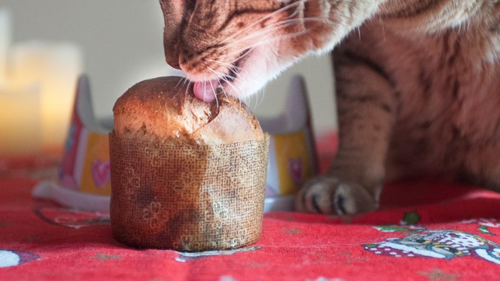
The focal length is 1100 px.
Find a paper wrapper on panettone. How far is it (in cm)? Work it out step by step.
Pixel: (187, 189)
Edge pixels: (111, 183), (265, 194)
Size in pixels = sqrt((265 - 111)^2 + (194 - 183)^2) = 154 px
True size: about 7.6 cm
Distance = focal length * true size / size in pixels = 1100 * 7.6 / 154 = 54.3 cm
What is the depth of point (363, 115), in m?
0.710
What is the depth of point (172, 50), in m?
0.588
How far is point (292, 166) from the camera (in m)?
0.704
